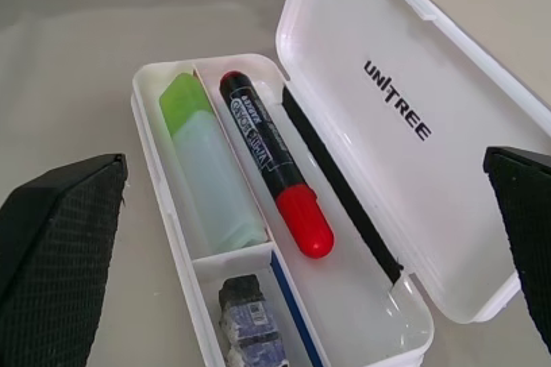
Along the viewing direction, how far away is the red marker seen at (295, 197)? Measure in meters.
About 0.237 m from the camera.
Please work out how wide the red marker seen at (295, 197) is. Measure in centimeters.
Something like 1.6 cm.
